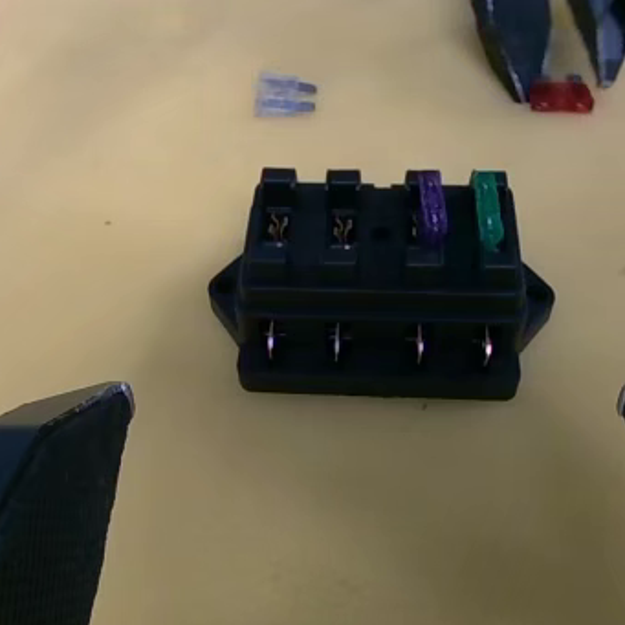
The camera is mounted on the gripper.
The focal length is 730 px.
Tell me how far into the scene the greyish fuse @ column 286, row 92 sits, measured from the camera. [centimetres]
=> Looks like 24 cm.
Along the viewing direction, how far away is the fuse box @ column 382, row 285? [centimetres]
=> Depth: 15 cm.
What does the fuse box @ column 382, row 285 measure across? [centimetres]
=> Looks like 5 cm.
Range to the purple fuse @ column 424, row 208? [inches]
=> Somewhere near 6 in.
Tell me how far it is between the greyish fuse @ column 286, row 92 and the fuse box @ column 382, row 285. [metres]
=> They're about 0.11 m apart.
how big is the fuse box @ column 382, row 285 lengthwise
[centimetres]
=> It's 8 cm long.
